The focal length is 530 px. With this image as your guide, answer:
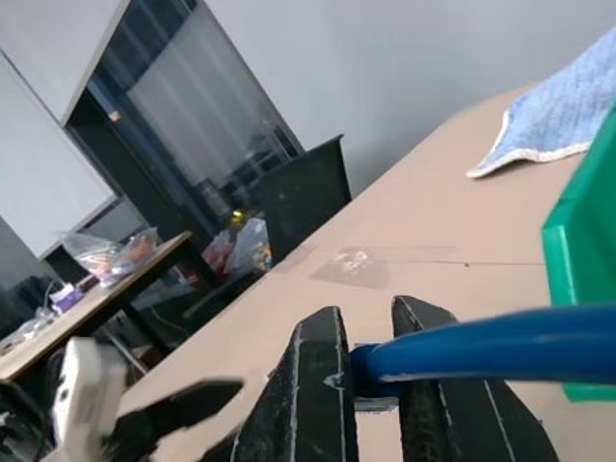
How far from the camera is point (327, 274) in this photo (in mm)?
559

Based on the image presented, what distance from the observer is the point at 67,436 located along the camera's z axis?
26.1cm

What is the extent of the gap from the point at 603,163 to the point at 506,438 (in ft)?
0.610

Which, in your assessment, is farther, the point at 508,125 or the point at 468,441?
the point at 508,125

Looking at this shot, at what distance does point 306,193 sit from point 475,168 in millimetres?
558

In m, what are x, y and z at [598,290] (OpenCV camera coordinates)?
(0.102, 0.021, 0.180)

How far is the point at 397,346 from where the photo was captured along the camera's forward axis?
0.068 meters

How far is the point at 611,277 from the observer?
189 millimetres

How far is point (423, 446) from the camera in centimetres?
6.5

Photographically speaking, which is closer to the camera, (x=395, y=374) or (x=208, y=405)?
(x=395, y=374)

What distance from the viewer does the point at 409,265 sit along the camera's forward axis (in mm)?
445

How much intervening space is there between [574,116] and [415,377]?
1.540 ft

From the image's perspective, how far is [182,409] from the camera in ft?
1.030

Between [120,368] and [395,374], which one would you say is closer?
[395,374]

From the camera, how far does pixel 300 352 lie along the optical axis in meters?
0.076

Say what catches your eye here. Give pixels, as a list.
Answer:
- cable (538, 338)

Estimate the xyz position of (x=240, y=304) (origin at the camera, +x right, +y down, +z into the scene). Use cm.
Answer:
(-8.7, 9.4, 67.3)

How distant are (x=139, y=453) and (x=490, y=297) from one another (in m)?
0.225
